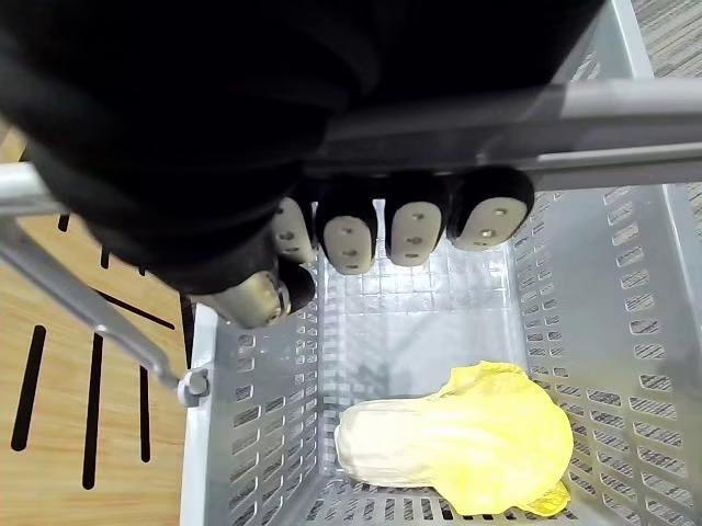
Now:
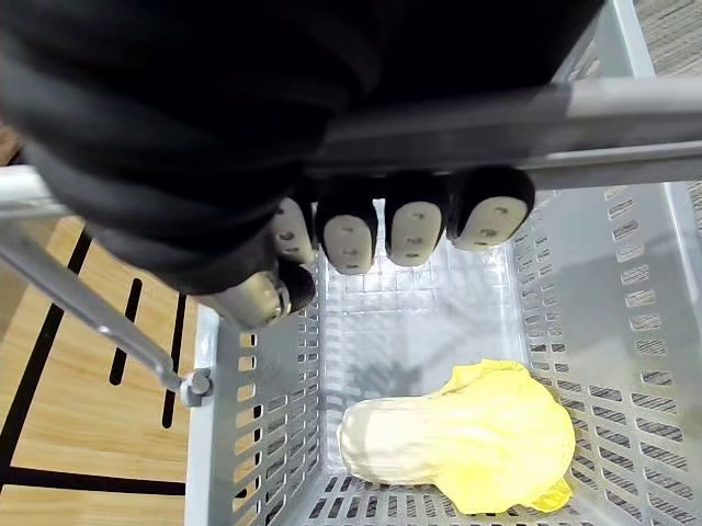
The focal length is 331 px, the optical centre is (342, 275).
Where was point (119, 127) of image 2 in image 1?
on the gripper
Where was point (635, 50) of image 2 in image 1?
moved
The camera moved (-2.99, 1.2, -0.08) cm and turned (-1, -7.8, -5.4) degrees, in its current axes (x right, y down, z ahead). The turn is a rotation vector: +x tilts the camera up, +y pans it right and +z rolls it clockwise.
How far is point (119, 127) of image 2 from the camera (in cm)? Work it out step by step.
In image 1: it moves with the camera, so can't triangulate
Depth by eye ~ 4.2 cm
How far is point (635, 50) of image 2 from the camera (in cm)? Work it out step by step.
In image 1: it moved, so can't triangulate
Depth by eye ~ 16.4 cm
